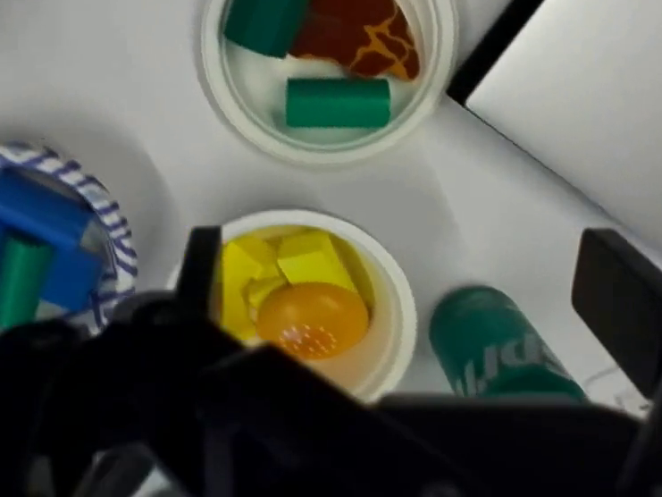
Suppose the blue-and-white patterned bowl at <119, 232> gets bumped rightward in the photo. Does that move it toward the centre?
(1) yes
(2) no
(1) yes
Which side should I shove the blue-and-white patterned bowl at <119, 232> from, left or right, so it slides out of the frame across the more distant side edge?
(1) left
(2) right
(1) left
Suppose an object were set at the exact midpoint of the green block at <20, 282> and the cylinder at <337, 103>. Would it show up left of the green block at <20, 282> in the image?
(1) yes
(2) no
(2) no
